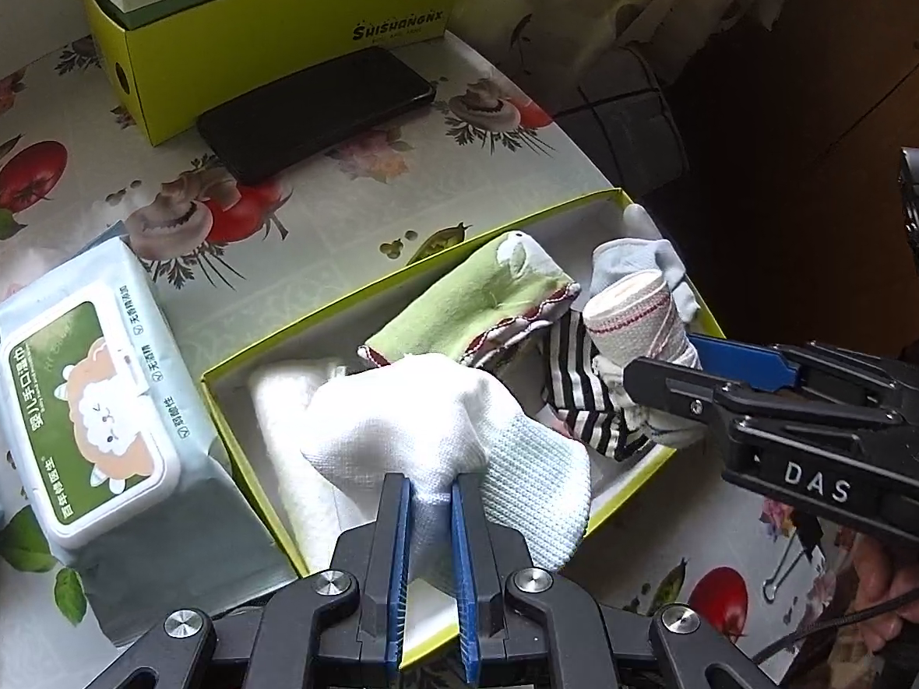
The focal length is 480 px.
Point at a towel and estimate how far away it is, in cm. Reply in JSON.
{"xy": [507, 292], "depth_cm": 23.7}
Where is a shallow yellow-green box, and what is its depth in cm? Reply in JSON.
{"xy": [174, 67], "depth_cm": 21.8}
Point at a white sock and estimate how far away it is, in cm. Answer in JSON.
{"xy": [429, 419], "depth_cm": 12.1}
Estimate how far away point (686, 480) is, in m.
0.270
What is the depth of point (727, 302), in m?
0.886
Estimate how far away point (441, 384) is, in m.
0.129
